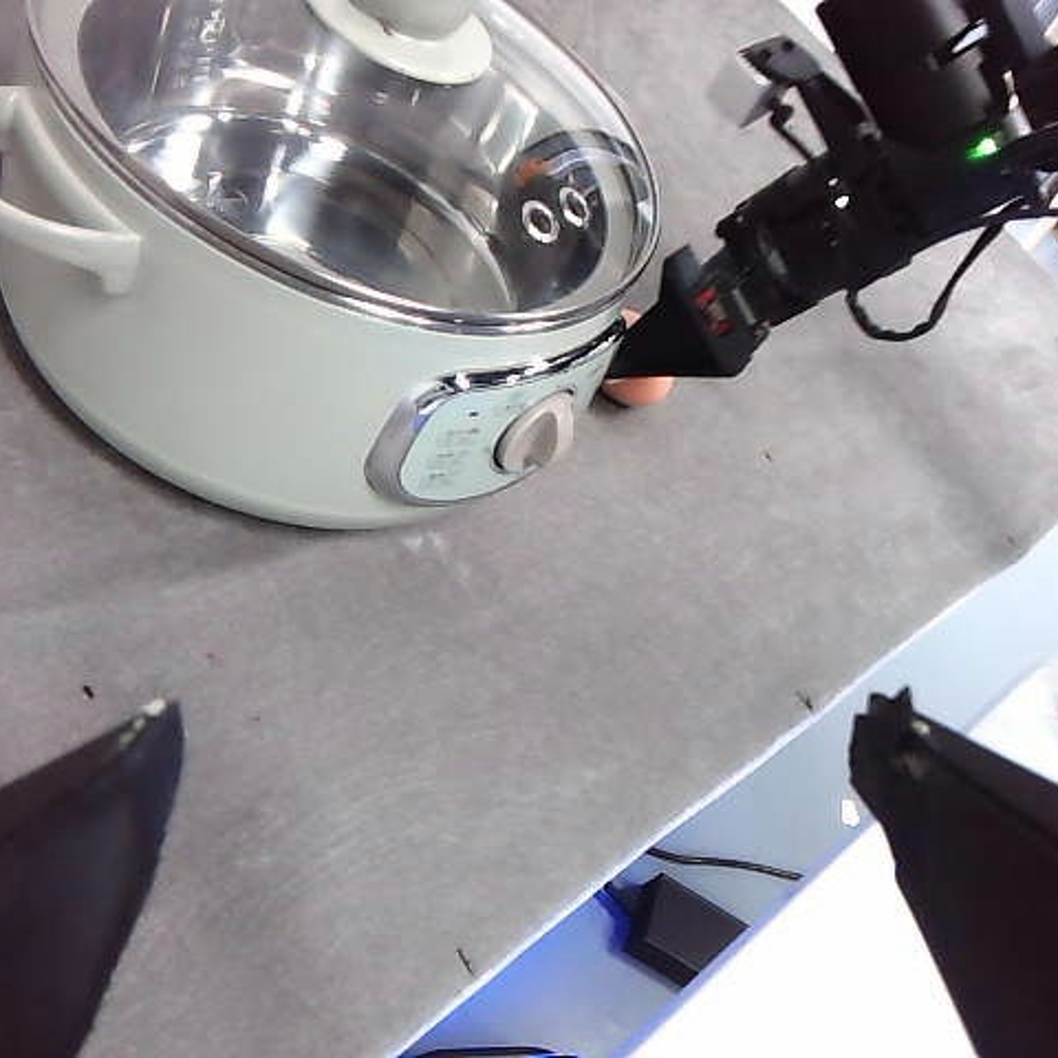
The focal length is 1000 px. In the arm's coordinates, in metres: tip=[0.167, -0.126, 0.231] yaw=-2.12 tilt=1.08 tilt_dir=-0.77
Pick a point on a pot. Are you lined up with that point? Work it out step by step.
Pot: at (276, 289)
Going straight down, the gripper lands: below the picture
Error right in the picture ≈ -0.042 m
Error up in the picture ≈ 0.187 m
Picture right, in the arm's axes = (cos(yaw), sin(yaw)) = (cos(-2.12), sin(-2.12)) = (-0.522, -0.853)
Picture up, in the arm's axes = (-sin(yaw), cos(yaw)) = (0.853, -0.522)
Move = error right × picture right + error up × picture up = -0.042 × (-0.522, -0.853) + 0.187 × (0.853, -0.522) = (0.181, -0.062) m
Goal = tip + move = (0.167, -0.126) + (0.181, -0.062) = (0.348, -0.188) m
Length of the move = √(0.181² + (-0.062)²) = 0.191 m
Lined up (within 0.02 m)? 0.191 ≥ 0.02, so no
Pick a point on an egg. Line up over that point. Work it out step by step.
Egg: at (640, 395)
Going straight down, the gripper lands: below the picture
Error right in the picture ≈ 0.158 m
Error up in the picture ≈ 0.336 m
Picture right, in the arm's axes = (cos(yaw), sin(yaw)) = (cos(-2.12), sin(-2.12)) = (-0.522, -0.853)
Picture up, in the arm's axes = (-sin(yaw), cos(yaw)) = (0.853, -0.522)
Move = error right × picture right + error up × picture up = 0.158 × (-0.522, -0.853) + 0.336 × (0.853, -0.522) = (0.204, -0.310) m
Goal = tip + move = (0.167, -0.126) + (0.204, -0.310) = (0.371, -0.436) m
Length of the move = √(0.204² + (-0.310)²) = 0.371 m
Lined up to begin with (within 0.02 m)? 0.371 ≥ 0.02, so no
